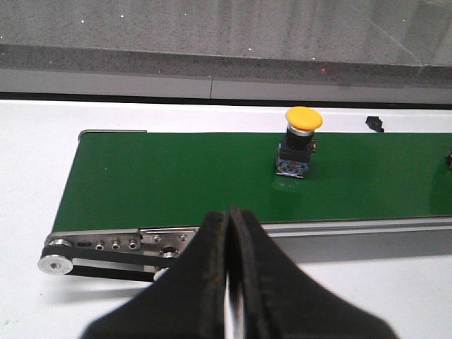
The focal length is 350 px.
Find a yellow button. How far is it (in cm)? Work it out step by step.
Position in the image: (301, 118)
Endpoints: (287, 118), (321, 118)
Size in pixels = 321 - 287 = 34 px
Real size ≈ 3.5 cm
Depth = focal length · real size / size in pixels = 350 · 3.5 / 34 = 36.0 cm
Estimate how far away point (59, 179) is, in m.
0.447
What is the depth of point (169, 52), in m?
0.555
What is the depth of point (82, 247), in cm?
31.2
